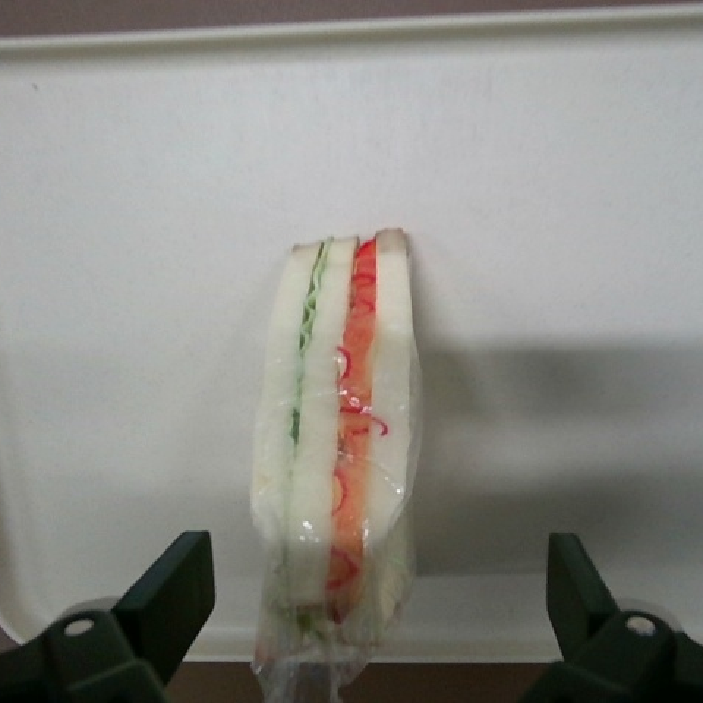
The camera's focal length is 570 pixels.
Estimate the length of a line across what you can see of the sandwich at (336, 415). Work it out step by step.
Physical size ≈ 15.3 cm
Opposite edges: (326, 676), (343, 239)
Size in pixels = √((343 - 326)² + (676 - 239)²) = 437 px
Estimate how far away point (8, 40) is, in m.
0.221
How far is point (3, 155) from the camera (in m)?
0.229
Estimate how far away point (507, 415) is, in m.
0.242
